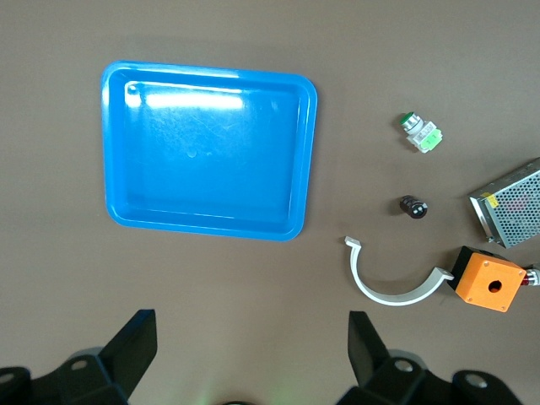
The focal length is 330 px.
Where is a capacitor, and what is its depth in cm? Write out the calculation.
Location: (411, 206)
Endpoints: (401, 199), (424, 214)
Size in pixels = √((424 - 401)² + (214 - 199)²) = 27 px
Real size ≈ 4.3 cm
Depth = focal length × real size / size in pixels = 330 × 4.3 / 27 = 52.6 cm
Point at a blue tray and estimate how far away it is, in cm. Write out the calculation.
Location: (208, 145)
Endpoints: (103, 141), (310, 159)
Size in pixels = √((310 - 103)² + (159 - 141)²) = 208 px
Real size ≈ 33.2 cm
Depth = focal length × real size / size in pixels = 330 × 33.2 / 208 = 52.7 cm
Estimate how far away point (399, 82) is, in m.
0.506
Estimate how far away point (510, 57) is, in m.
0.491
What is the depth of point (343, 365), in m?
0.641
